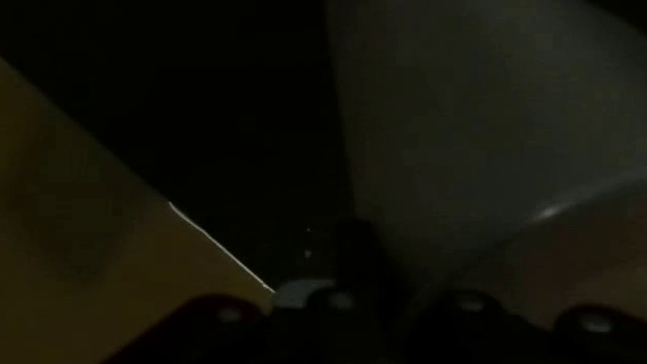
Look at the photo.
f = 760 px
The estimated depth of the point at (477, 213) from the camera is 13.3 cm.
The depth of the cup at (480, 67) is 16.0 cm.
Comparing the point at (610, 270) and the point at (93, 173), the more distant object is the point at (93, 173).
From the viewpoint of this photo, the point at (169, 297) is 47.7 cm away.
